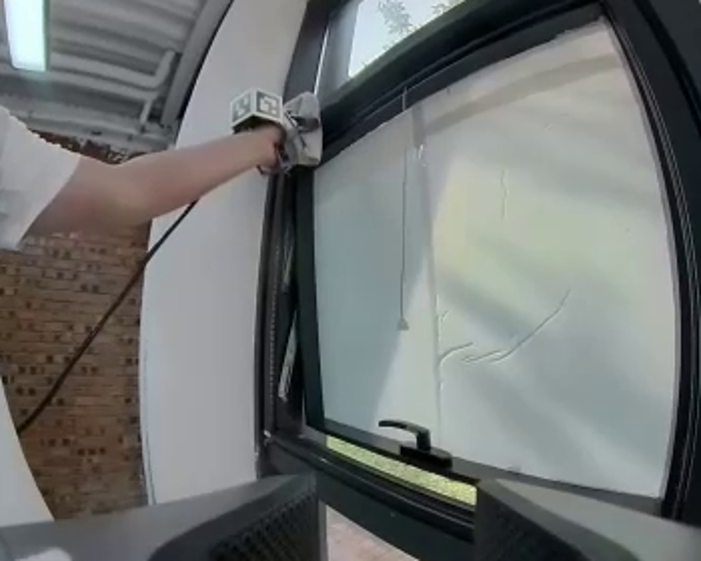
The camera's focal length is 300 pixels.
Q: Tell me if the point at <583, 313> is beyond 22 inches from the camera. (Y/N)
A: N.
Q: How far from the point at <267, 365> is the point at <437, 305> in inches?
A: Roughly 16 inches.
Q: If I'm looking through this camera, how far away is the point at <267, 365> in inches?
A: Depth: 27 inches.
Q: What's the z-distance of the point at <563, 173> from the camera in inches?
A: About 14 inches.
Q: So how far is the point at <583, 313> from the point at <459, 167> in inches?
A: roughly 12 inches
